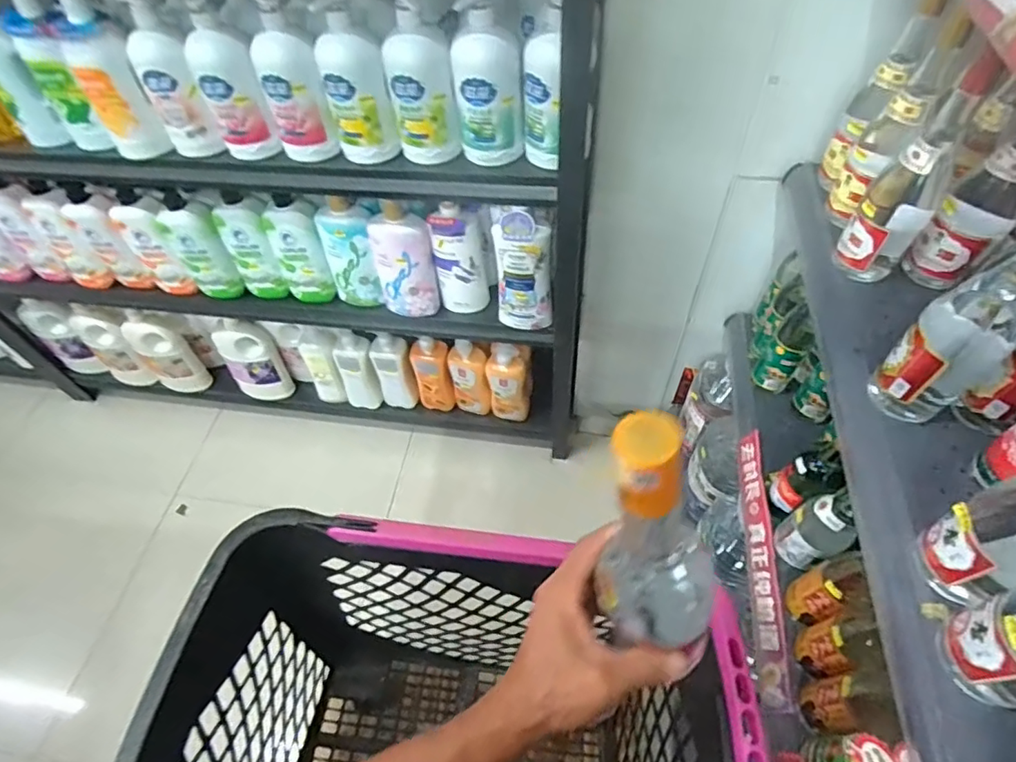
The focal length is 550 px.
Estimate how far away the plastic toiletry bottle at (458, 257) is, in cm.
105.4
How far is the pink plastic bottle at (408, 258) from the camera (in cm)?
105.8
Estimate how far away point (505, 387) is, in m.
1.30
